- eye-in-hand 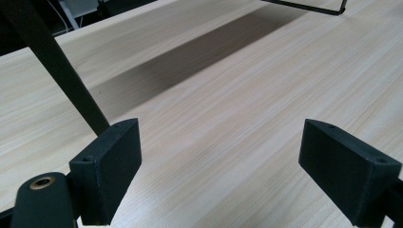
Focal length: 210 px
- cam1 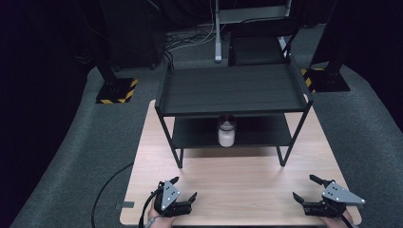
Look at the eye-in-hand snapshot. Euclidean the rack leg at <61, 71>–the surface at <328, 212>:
25.3 centimeters.
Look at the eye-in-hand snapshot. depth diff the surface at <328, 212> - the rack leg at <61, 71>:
4.4 centimeters.
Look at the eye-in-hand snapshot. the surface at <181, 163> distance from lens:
24.6 centimeters.
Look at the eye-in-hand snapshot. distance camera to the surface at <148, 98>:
34.5 centimeters.
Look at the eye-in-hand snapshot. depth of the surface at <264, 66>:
36.9 centimeters.
